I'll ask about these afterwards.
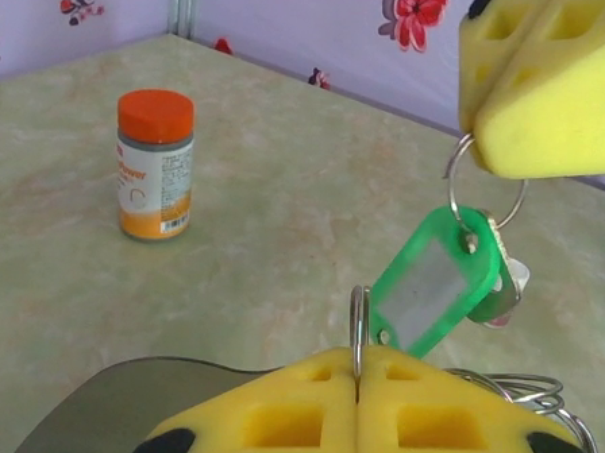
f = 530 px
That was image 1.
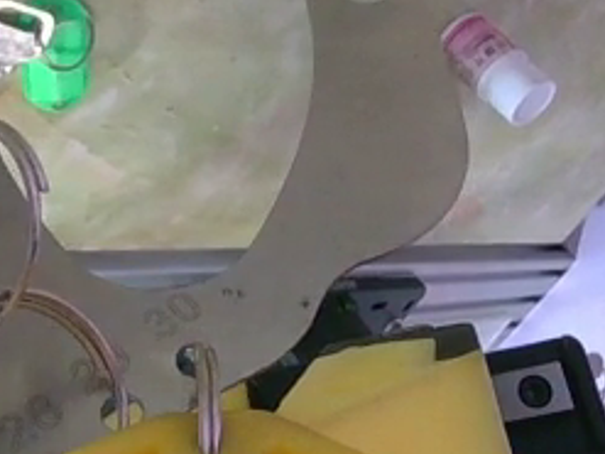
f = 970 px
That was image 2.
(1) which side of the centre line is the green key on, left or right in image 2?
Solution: Left
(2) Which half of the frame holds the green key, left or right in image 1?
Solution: Right
